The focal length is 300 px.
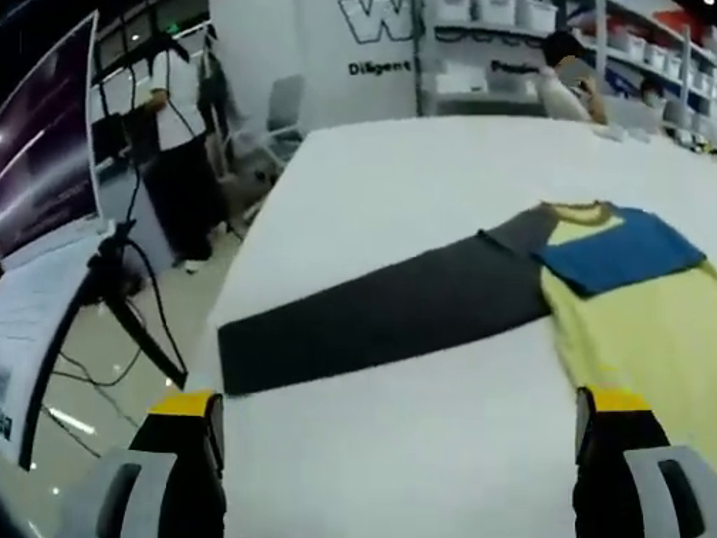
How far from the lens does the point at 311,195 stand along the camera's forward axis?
520 millimetres

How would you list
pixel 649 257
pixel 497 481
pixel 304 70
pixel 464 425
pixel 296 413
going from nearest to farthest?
pixel 497 481 → pixel 464 425 → pixel 296 413 → pixel 649 257 → pixel 304 70

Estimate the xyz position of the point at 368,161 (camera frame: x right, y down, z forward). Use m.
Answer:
(0.018, -0.234, 0.628)

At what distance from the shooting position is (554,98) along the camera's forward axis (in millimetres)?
1096

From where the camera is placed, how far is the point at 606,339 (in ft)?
0.654

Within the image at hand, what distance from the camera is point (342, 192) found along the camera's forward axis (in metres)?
0.511

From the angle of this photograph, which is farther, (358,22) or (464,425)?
(358,22)

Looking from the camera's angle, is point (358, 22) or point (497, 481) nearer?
point (497, 481)

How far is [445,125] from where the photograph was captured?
83.9 cm

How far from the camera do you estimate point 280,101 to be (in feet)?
6.058

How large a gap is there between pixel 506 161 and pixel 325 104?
7.107 feet

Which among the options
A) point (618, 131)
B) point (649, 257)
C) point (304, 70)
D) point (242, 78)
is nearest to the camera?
point (649, 257)

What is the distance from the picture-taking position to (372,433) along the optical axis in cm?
19.3

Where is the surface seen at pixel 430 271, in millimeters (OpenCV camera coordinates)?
(78, 3, 319)

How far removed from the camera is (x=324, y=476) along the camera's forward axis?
0.171 metres

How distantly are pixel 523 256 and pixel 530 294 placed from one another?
2.50 inches

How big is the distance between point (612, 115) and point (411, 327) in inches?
58.20

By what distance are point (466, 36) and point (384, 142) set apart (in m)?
2.177

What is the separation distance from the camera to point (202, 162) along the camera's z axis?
5.609 feet

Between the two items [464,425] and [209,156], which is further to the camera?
[209,156]

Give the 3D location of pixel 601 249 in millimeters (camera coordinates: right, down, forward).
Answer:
(303, -22, 289)

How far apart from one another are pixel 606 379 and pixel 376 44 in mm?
2657

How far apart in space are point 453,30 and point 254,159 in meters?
1.956
